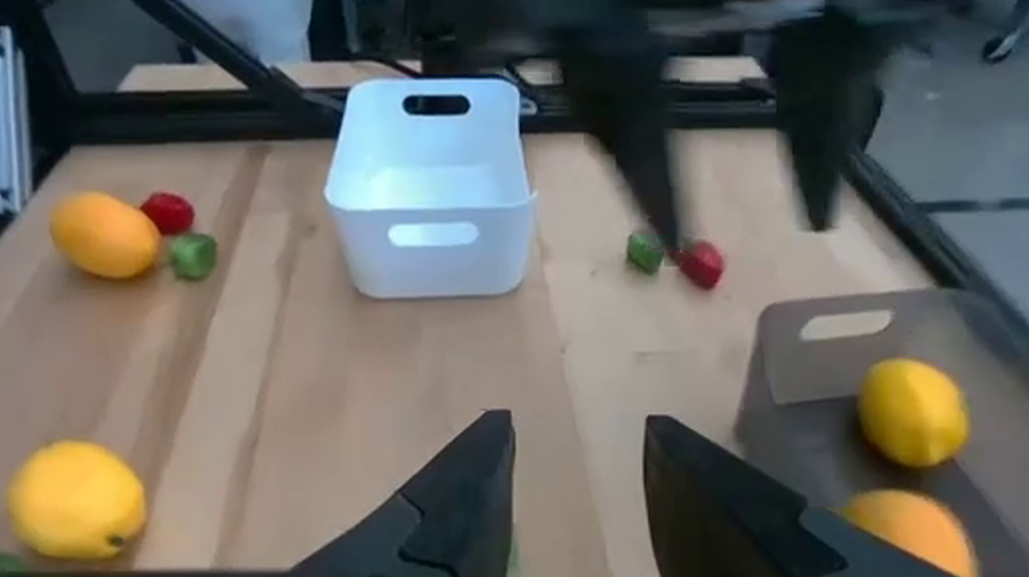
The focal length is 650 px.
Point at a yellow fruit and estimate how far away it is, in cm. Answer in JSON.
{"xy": [75, 491], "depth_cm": 29.7}
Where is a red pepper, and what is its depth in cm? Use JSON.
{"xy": [169, 211], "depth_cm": 49.8}
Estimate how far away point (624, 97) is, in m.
0.20
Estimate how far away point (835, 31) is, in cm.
22.8
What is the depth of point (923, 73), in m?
3.24
